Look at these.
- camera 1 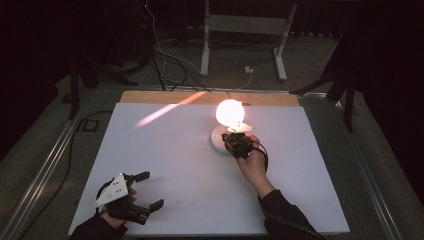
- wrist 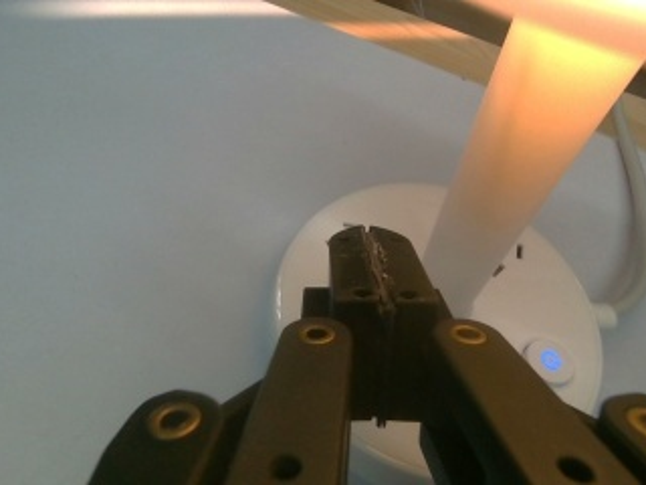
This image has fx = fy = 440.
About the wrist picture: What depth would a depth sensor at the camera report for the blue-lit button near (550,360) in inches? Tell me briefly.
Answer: The blue-lit button near (550,360) sits about 5.6 inches away.
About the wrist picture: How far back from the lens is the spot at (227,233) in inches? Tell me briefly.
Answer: 8.0 inches from the camera.
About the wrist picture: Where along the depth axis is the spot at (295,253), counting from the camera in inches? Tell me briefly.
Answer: The spot at (295,253) sits about 6.4 inches away.
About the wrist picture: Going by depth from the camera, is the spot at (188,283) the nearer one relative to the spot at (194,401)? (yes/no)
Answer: No
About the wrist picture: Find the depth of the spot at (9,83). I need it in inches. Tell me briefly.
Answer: It's roughly 10.0 inches from the lens.
